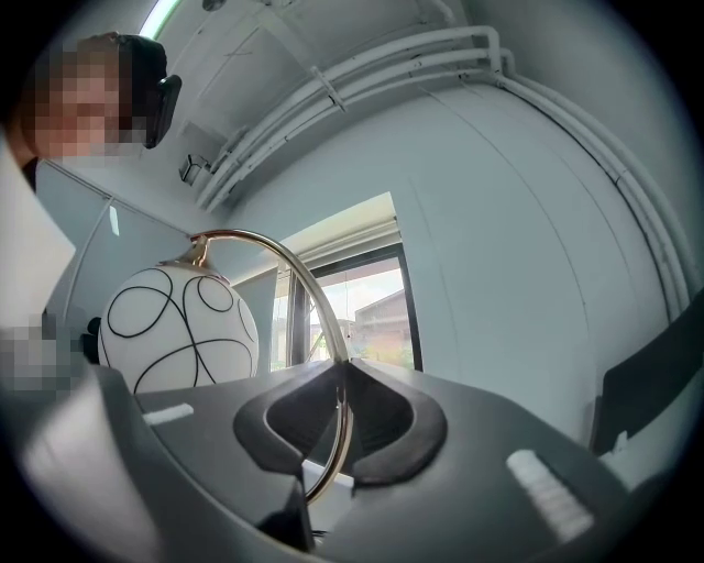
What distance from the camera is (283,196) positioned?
1.120 metres

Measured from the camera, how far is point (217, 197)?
1.503 metres

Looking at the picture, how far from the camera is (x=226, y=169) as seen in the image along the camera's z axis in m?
1.221

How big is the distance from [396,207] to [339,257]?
42.8 cm

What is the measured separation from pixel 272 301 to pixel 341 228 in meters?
0.641

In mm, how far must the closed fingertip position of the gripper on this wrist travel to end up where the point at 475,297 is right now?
457

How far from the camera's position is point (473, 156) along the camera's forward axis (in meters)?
0.500

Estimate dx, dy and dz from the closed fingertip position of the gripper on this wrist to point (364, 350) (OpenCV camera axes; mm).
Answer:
(70, 298, 674)

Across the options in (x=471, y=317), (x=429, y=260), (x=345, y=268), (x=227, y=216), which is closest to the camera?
(x=471, y=317)

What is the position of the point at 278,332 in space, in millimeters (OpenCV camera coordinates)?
(-455, 334, 961)

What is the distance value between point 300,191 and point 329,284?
641 mm

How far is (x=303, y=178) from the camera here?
3.472 feet

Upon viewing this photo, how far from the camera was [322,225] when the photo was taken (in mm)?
805

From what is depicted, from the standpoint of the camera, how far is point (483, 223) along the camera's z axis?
0.434 meters

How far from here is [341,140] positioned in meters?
1.015

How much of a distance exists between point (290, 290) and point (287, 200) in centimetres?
62.4

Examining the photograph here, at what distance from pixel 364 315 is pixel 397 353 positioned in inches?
9.83

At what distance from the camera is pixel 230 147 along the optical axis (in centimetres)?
119.9

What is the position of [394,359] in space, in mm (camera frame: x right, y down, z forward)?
(194, 365, 702)

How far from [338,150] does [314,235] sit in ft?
2.209

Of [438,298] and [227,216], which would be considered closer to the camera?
[438,298]

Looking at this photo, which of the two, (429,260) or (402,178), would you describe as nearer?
(429,260)

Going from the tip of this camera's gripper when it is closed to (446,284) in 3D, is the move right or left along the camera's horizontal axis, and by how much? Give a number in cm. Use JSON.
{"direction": "right", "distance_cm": 28.4}

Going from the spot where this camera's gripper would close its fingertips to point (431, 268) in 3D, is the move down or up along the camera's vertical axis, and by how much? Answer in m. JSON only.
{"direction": "up", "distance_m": 0.085}

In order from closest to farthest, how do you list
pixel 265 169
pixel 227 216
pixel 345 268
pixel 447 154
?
pixel 447 154, pixel 345 268, pixel 265 169, pixel 227 216

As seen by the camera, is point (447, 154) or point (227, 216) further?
point (227, 216)

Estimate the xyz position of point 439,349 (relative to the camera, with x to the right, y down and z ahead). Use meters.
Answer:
(0.239, 0.191, 0.403)
